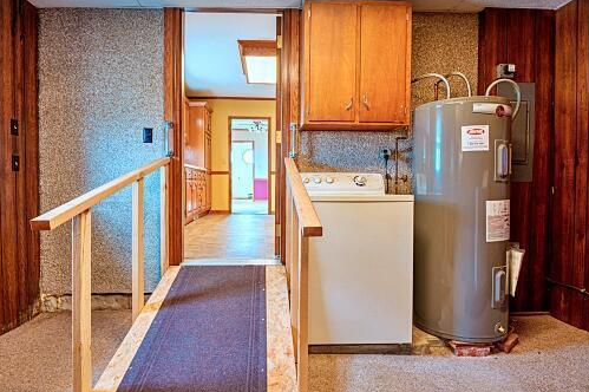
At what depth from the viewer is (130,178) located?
203cm

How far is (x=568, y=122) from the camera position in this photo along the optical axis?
298cm

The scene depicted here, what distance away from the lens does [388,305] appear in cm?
246

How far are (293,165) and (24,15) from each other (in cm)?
231

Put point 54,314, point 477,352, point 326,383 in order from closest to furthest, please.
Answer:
point 326,383 < point 477,352 < point 54,314

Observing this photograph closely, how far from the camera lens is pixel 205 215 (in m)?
7.54

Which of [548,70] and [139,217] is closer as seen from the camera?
[139,217]

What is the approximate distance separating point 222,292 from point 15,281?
4.94 feet

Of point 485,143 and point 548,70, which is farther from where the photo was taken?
point 548,70

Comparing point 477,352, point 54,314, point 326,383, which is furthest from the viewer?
point 54,314

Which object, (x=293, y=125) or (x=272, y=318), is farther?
(x=293, y=125)

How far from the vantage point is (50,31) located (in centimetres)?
289

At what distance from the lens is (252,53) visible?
4.64m

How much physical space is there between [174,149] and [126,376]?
1763mm

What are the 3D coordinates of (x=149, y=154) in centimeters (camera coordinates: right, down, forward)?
(-113, -33, 299)

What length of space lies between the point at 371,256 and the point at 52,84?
2.67 meters

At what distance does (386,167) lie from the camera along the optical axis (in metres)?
3.03

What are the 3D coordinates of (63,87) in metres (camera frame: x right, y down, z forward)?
(-1.78, -0.83, 2.92)

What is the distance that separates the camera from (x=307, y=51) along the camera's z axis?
267 cm

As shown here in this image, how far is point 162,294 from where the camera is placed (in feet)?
7.91

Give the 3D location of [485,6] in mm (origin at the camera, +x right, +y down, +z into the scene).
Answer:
(1429, -1419, 2974)

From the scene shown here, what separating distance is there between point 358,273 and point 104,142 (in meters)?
2.14

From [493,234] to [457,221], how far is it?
229 millimetres
